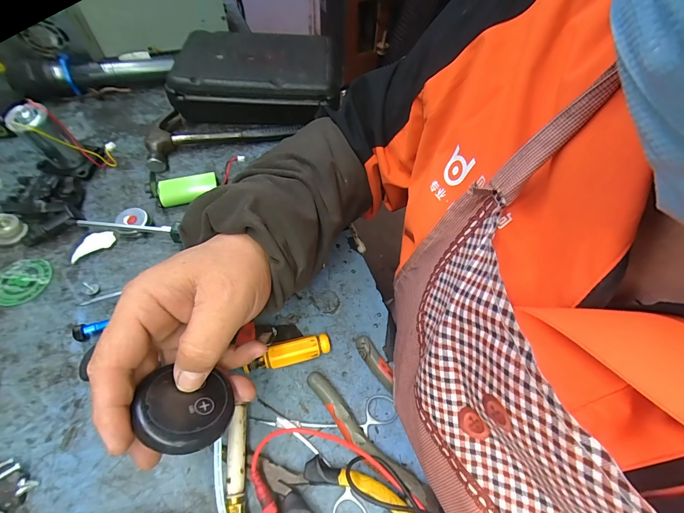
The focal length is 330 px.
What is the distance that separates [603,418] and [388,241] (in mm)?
1201

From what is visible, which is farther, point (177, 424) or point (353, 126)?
point (353, 126)

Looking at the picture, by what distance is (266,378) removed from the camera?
30.2cm

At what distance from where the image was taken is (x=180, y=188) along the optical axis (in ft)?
1.30

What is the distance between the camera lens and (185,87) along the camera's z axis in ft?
1.47

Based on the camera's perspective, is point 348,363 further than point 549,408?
Yes

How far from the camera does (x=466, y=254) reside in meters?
0.20

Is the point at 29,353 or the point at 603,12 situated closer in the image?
the point at 603,12

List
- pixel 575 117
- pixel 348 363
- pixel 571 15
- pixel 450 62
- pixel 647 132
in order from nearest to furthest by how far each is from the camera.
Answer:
pixel 647 132, pixel 575 117, pixel 571 15, pixel 450 62, pixel 348 363

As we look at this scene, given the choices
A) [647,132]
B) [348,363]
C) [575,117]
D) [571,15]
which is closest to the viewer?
[647,132]

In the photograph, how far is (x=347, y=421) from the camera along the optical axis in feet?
0.89

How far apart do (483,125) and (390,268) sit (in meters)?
1.11

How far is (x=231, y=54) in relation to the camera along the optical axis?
490mm

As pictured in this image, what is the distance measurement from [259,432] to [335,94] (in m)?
0.42

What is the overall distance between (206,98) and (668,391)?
0.53m

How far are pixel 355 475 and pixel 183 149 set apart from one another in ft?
1.45

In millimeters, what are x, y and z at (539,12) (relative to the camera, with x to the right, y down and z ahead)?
(111, -137, 185)

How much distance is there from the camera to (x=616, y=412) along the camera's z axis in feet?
0.45

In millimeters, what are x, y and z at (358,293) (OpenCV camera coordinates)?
(18, 40, 353)

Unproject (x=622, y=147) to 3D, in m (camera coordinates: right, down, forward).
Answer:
(0.117, -0.046, 0.137)

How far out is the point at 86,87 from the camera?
50.3 cm

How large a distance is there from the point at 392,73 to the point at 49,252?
0.41m

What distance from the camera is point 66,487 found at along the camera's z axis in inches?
9.84
